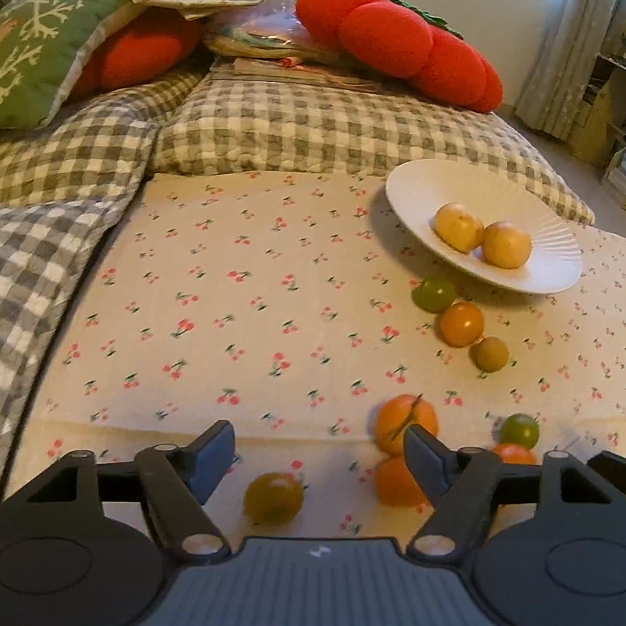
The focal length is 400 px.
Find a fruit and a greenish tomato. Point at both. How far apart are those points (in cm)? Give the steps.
Fruit: pixel (505, 248), depth ≈ 32.4 cm
Greenish tomato: pixel (435, 294), depth ≈ 30.1 cm
Gap in the image plane ≈ 9.1 cm
Depth gap = 32.4 - 30.1 = 2.3 cm
Straight-line distance = √(gap in the image plane² + depth gap²) = √(9.1² + 2.3²) = 9.4 cm
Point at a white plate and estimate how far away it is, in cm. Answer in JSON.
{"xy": [420, 186], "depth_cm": 37.9}
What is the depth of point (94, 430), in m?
0.215
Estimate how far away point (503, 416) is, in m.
0.257
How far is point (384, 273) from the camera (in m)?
0.334
